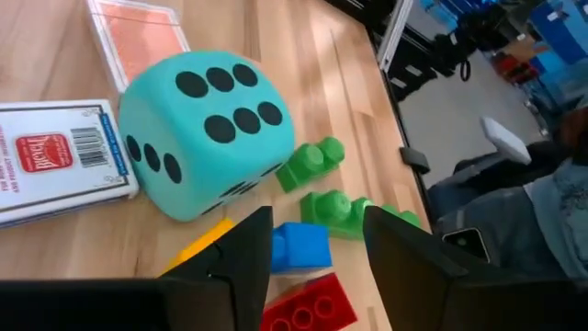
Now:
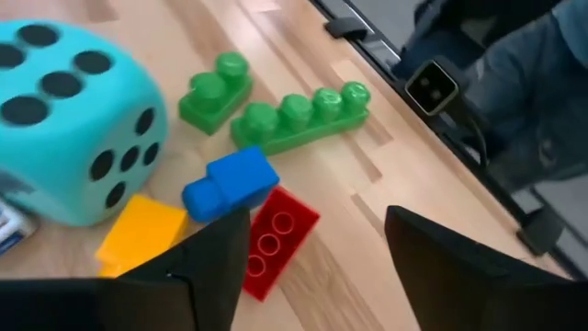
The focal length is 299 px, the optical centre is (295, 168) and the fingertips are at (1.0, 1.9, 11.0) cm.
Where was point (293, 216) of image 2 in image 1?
[335, 306]
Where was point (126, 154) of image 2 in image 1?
[244, 186]
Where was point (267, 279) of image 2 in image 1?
out of view
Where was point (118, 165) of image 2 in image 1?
[234, 191]
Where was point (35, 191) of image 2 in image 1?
[178, 182]
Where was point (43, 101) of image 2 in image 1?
[235, 128]
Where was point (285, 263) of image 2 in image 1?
out of view
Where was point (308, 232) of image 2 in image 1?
[342, 328]
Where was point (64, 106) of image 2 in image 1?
[243, 139]
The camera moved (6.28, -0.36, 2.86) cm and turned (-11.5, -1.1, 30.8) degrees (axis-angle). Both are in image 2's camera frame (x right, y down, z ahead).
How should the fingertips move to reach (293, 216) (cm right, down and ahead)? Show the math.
Match in image 1: (335, 306)
Lens distortion: small
Without the rotation = (335, 306) rotated by (11.5, 1.1, -30.8) degrees = (385, 203)
Parallax in x = 385 − 293 = 92 px
Pixels from centre = 385 − 295 = 90 px
Depth = (focal length × move right − pixels from centre × move ahead) / parallax = (299 × 6.28 − 90 × 2.86) / 92 = (1877.72 − 257.4) / 92 = 1620.32 / 92 = 17.6 cm
Right of the camera = (x − centre x) × depth / focal length = (293 − 295) × 17.6 / 299 = -0.1 cm
Down from the camera = (y − centre y) × depth / focal length = (216 − 168) × 17.6 / 299 = 2.8 cm
From the fingertips = (right, down, depth) − fingertips = (-0.1, 2.8, 17.6) − (1.0, 1.9, 11.0) = (-1.1, 0.9, 6.6) cm
Between the fingers? no
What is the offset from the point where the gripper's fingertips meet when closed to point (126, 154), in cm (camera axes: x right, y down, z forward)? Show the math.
Match in image 1: (244, 186)
Lens distortion: small
Without the rotation = (244, 186) rotated by (11.5, 1.1, -30.8) degrees = (250, 151)
Parallax in x = 250 − 126 = 124 px
Pixels from centre = 250 − 295 = -45 px
Depth = (focal length × move right − pixels from centre × move ahead) / parallax = (299 × 6.28 − (-45) × 2.86) / 124 = (1877.72 − (-128.7)) / 124 = 2006.42 / 124 = 16.2 cm
Right of the camera ≈ -9.3 cm
Down from the camera ≈ -0.7 cm
From the fingertips = (right, down, depth) − fingertips = (-9.3, -0.7, 16.2) − (1.0, 1.9, 11.0) = (-10.3, -2.6, 5.2) cm
Between the fingers? no
